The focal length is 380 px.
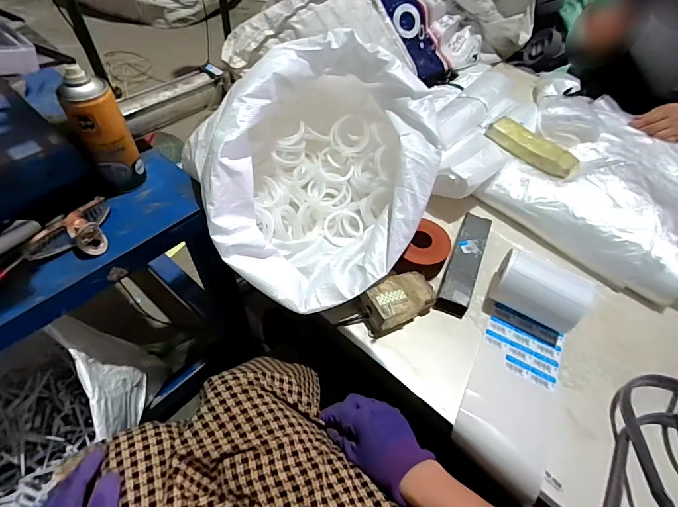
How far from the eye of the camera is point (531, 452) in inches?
18.20

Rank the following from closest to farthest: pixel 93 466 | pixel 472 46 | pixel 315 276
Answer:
pixel 93 466
pixel 315 276
pixel 472 46

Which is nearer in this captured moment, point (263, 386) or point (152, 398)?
point (263, 386)

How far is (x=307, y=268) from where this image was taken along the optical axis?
56.5 centimetres

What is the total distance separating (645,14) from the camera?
34.99 inches

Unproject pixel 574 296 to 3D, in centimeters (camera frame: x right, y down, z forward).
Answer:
(32.3, 5.8, 51.0)

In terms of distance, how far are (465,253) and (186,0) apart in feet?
8.546

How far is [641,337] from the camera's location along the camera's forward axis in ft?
1.875

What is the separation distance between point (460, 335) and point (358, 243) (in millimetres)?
206

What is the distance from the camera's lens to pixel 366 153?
63.9 cm

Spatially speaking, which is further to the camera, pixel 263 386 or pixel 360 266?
pixel 360 266

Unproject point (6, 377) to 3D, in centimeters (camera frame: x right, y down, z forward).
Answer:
(-64.3, 24.0, 74.1)

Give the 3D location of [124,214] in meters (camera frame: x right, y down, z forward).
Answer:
(-0.327, -0.060, 0.577)

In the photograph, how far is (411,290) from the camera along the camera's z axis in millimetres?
557

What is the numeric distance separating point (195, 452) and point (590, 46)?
1339mm

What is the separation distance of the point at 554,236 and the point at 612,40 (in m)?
0.718

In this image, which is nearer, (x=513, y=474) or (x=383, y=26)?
(x=513, y=474)

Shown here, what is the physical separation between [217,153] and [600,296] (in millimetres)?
634

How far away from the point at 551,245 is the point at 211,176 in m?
0.575

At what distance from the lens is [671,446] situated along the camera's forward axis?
46.4cm

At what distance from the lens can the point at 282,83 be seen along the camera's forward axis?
20.88 inches

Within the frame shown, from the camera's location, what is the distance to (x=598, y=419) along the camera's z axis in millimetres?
492

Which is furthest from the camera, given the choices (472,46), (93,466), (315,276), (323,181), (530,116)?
(472,46)
